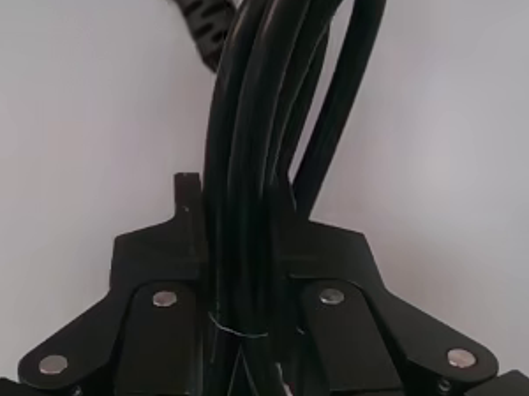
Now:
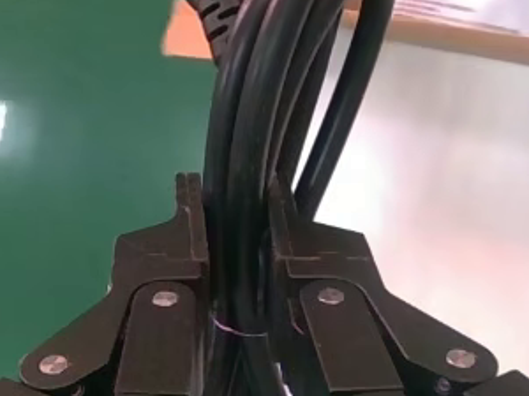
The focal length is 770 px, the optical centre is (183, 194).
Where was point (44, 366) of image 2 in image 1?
on the gripper
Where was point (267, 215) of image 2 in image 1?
on the gripper
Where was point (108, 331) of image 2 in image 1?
on the gripper
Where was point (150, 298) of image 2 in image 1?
on the gripper
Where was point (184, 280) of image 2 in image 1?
on the gripper
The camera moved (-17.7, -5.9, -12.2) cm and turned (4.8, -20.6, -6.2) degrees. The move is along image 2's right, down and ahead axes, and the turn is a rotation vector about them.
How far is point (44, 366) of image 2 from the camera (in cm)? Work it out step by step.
Match in image 1: it moves with the camera, so can't triangulate
Depth by eye ≈ 10.6 cm
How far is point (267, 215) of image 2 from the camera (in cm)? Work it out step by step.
Match in image 1: it moves with the camera, so can't triangulate
Depth by eye ≈ 14.8 cm
